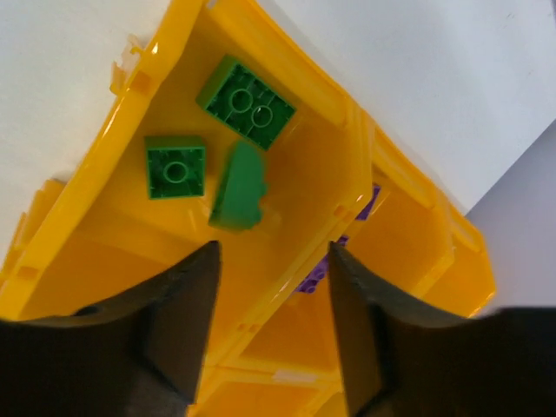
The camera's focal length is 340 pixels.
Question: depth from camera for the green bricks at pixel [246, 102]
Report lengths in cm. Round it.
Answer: 19 cm

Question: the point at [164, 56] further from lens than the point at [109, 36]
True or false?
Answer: false

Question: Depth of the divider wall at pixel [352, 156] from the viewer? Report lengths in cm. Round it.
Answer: 19 cm

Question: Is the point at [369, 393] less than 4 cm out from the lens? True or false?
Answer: false

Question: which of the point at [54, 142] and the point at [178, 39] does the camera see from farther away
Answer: the point at [54, 142]

